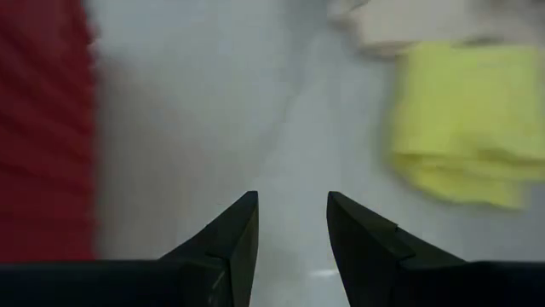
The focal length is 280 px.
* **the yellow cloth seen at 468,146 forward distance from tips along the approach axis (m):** 0.190
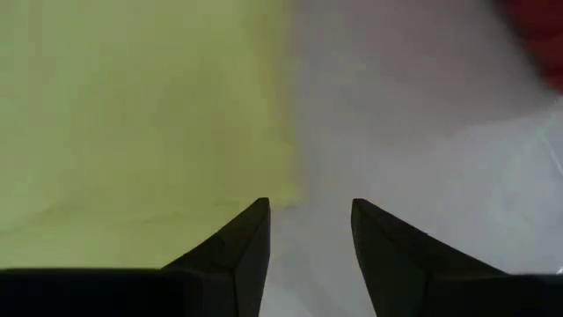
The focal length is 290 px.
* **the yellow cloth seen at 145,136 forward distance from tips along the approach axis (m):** 0.049
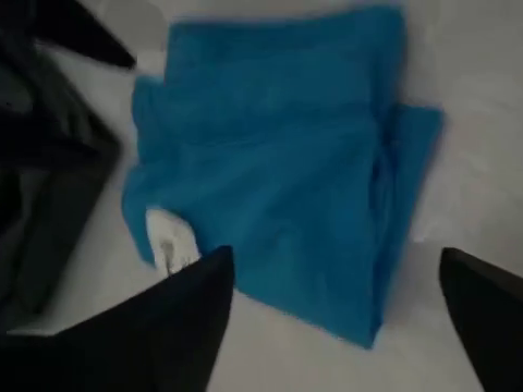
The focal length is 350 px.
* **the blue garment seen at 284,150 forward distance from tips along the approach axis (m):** 0.086
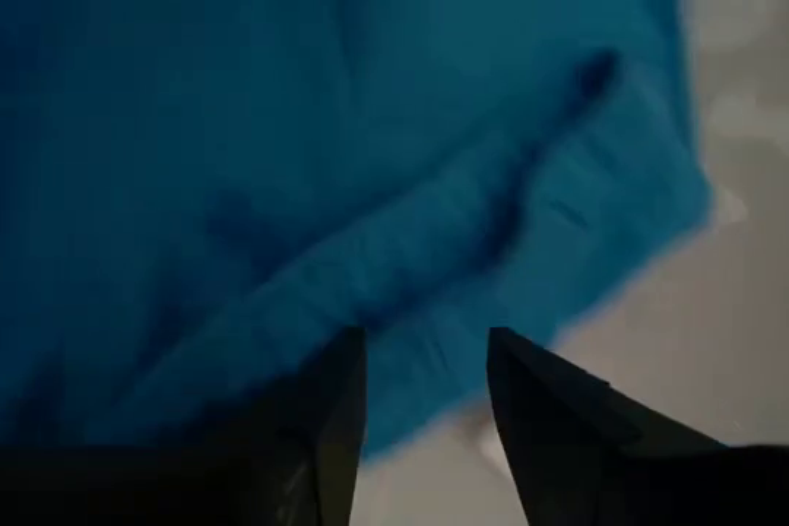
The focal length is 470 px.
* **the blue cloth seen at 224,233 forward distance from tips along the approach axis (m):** 0.034
